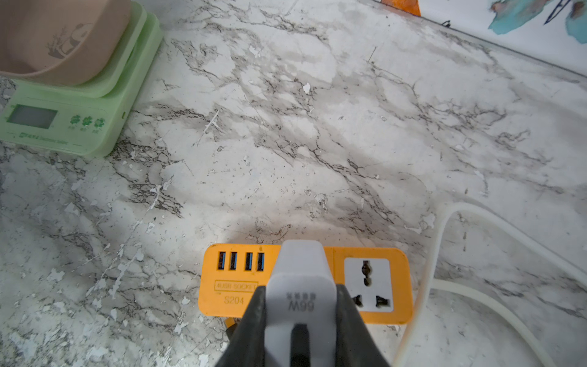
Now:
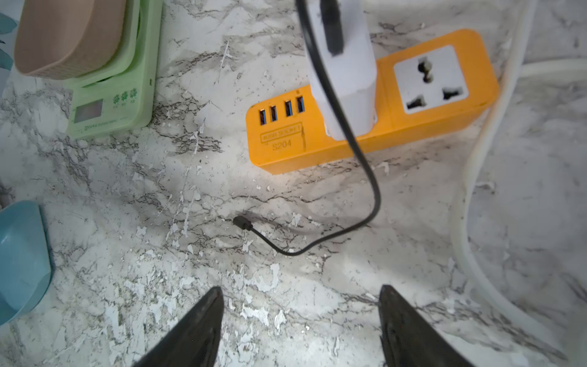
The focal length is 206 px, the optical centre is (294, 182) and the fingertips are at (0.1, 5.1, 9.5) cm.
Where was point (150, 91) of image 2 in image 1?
[120, 124]
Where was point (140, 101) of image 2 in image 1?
[104, 135]
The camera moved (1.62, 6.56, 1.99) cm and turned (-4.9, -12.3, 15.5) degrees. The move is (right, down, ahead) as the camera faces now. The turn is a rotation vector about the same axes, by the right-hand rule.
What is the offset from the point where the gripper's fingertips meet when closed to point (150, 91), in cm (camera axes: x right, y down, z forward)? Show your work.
Same point in image 1: (120, 124)
Lens distortion: small
Corrected for the turn = (120, 124) rotated by (4.9, 12.3, -15.5) degrees = (173, 152)
Shift in y = 152 - 91 = 61 px
Pixels from centre = 152 - 182 = -30 px
Depth = (focal length * move down - pixels from centre * move ahead) / shift = (206 * 6.56 - (-30) * 1.99) / 61 = (1351.36 - (-59.7)) / 61 = 1411.06 / 61 = 23.1 cm
Right of the camera: about -16.2 cm
Down from the camera: about -9.5 cm
From the fingertips = (right, down, depth) - fingertips = (-16.2, -9.5, 23.1) - (0.1, 5.1, 9.5) = (-16.3, -14.6, 13.6) cm
Would closing now pinch that exact spot? no
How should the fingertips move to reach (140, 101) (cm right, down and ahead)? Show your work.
Same point in image 1: (104, 135)
Lens distortion: small
Corrected for the turn = (104, 135) rotated by (4.9, 12.3, -15.5) degrees = (165, 165)
Shift in y = 165 - 101 = 64 px
Pixels from centre = 165 - 182 = -17 px
Depth = (focal length * move down - pixels from centre * move ahead) / shift = (206 * 6.56 - (-17) * 1.99) / 64 = (1351.36 - (-33.83)) / 64 = 1385.19 / 64 = 21.6 cm
Right of the camera: about -16.3 cm
Down from the camera: about -7.9 cm
From the fingertips = (right, down, depth) - fingertips = (-16.3, -7.9, 21.6) - (0.1, 5.1, 9.5) = (-16.4, -13.0, 12.1) cm
Would closing now pinch that exact spot? no
